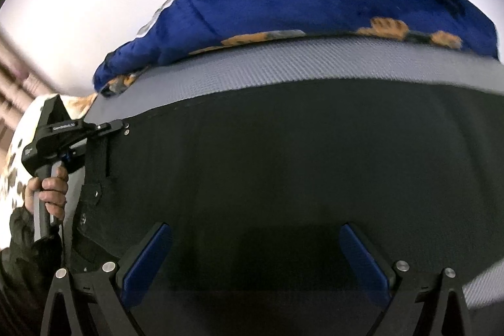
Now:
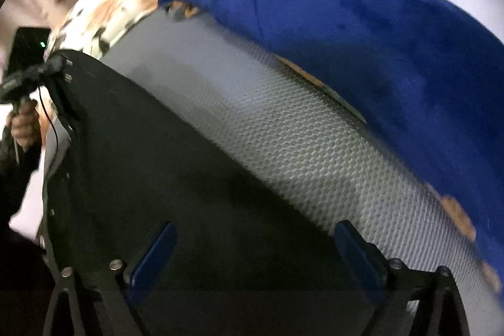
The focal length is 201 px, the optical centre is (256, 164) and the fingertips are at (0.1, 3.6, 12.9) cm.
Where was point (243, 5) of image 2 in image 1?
[189, 24]
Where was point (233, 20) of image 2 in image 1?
[185, 38]
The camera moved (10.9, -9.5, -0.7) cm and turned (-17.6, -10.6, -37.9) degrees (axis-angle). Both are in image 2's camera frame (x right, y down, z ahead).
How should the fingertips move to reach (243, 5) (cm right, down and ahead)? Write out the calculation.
In image 1: (189, 24)
Lens distortion: too large to triangulate
Depth by eye ≈ 14.6 cm
Right of the camera ≈ -1.2 cm
Down from the camera ≈ -15.1 cm
From the fingertips = (right, down, depth) - fingertips = (-1.2, -15.1, 14.6) - (0.1, 3.6, 12.9) = (-1.3, -18.7, 1.7) cm
Between the fingers? no
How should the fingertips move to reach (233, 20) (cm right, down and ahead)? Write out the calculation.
In image 1: (185, 38)
Lens distortion: too large to triangulate
Depth by eye ≈ 17.1 cm
Right of the camera ≈ -2.4 cm
Down from the camera ≈ -15.2 cm
From the fingertips = (right, down, depth) - fingertips = (-2.4, -15.2, 17.1) - (0.1, 3.6, 12.9) = (-2.5, -18.8, 4.2) cm
Between the fingers? no
